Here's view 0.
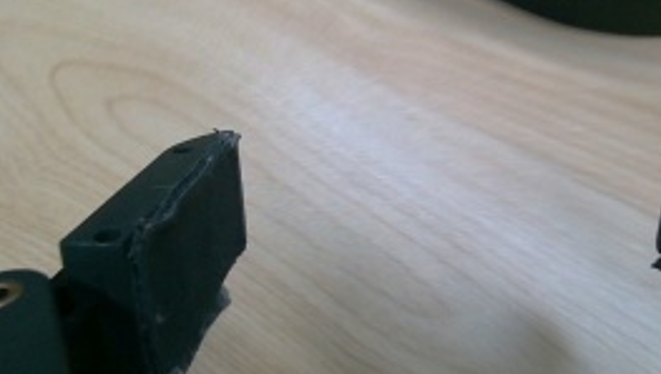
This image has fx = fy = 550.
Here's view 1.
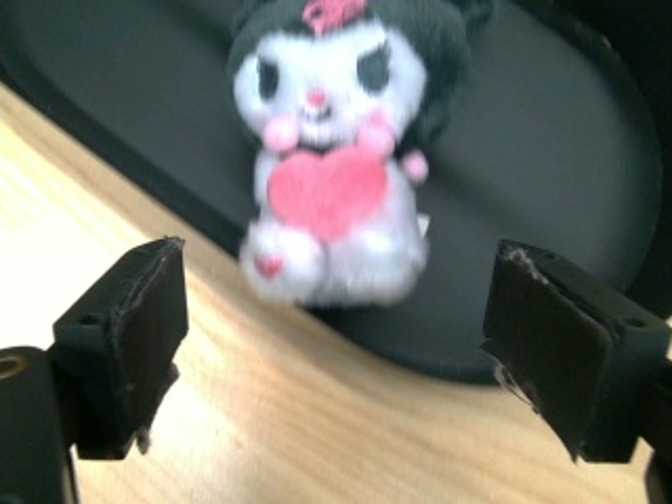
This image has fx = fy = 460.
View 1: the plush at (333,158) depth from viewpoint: 10.6 cm
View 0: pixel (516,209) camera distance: 13.3 cm
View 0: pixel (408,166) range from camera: 14.1 cm
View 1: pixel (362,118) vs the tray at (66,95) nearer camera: Pixel (362,118)
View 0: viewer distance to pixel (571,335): 11.9 cm
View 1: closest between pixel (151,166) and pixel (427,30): Pixel (427,30)
